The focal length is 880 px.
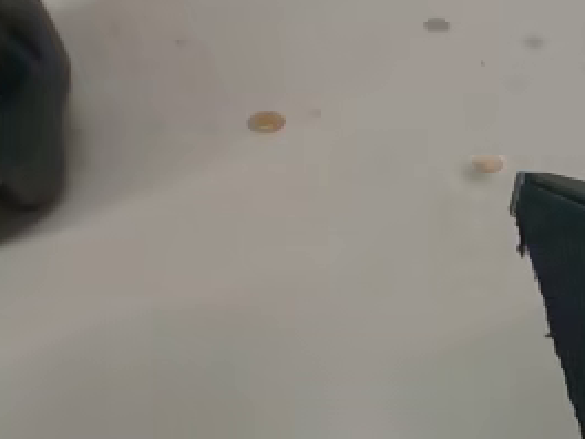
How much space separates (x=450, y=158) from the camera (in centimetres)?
17.0

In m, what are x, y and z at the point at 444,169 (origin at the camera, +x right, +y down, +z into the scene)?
(0.027, -0.010, 0.168)

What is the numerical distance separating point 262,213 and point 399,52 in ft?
0.181

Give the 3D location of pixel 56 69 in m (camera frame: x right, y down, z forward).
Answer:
(-0.045, -0.029, 0.162)

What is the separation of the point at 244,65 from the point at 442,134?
0.148 ft

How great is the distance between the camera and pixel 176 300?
0.147 meters

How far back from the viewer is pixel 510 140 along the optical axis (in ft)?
0.568

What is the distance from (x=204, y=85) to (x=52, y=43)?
0.036 meters

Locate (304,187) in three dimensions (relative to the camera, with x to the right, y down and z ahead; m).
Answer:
(0.002, -0.006, 0.165)

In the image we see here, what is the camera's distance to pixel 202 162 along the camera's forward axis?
6.70 inches

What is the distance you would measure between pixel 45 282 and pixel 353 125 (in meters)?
0.068

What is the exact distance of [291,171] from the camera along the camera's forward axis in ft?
0.552

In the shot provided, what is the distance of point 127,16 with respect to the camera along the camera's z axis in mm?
203

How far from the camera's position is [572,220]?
9.7 cm

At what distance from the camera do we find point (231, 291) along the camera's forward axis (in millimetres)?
148

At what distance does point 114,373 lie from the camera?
0.439ft
